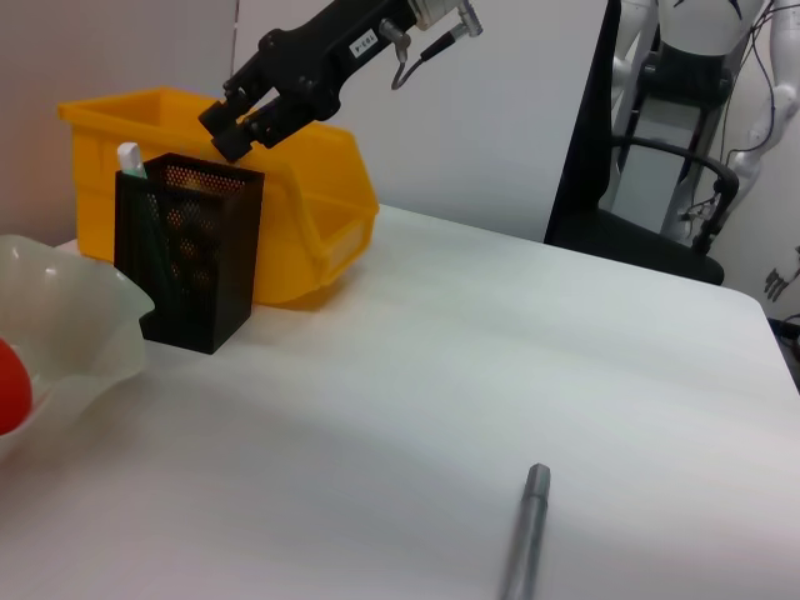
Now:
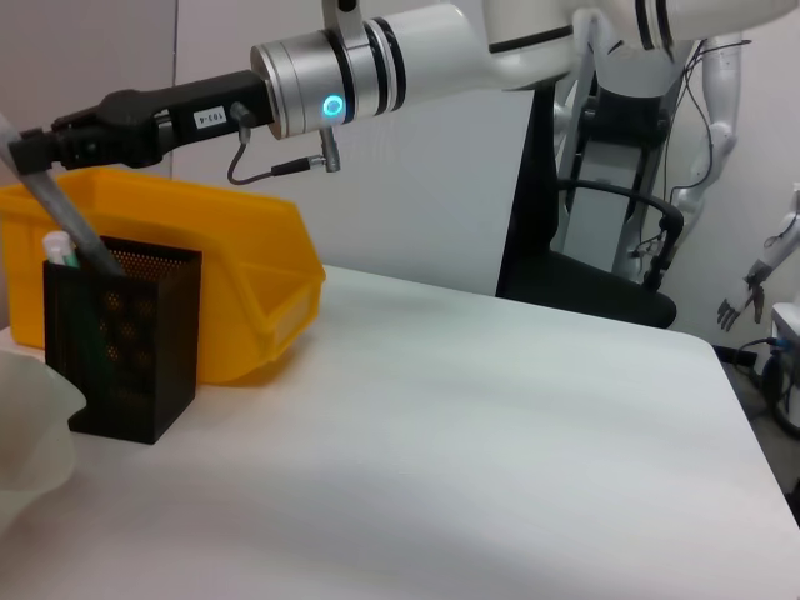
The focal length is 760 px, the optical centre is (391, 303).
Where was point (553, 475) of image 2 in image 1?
[594, 411]
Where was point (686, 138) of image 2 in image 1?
[748, 99]
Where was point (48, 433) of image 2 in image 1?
[119, 330]
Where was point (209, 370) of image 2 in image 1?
[265, 291]
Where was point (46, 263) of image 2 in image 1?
[119, 173]
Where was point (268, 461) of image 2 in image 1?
[319, 378]
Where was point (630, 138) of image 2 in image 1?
[690, 96]
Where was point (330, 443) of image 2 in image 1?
[378, 366]
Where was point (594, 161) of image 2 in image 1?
[651, 119]
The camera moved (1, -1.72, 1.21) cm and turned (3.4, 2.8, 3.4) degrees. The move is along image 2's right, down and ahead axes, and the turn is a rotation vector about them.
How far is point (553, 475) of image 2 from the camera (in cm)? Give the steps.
Same point in image 1: (594, 411)
Lens distortion: small
Corrected for the turn = (594, 411) rotated by (-3.4, -2.8, -3.4) degrees = (564, 445)
Disparity in y = 445 - 475 = -30 px
Pixels from centre = 445 - 303 = 142 px
Depth = (focal length * move down - pixels from centre * move ahead) / disparity = (760 * (-1.72) - 142 * 1.21) / (-30) = (-1307.2 - 171.82) / (-30) = -1479.02 / (-30) = 49.3 cm
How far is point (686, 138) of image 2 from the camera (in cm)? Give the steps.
Same point in image 1: (748, 99)
Lens distortion: small
Corrected for the turn = (748, 99) rotated by (-3.4, -2.8, -3.4) degrees = (688, 131)
Disparity in y = 131 - 138 = -7 px, too small to triangulate
Estimated depth ~ 233.2 cm
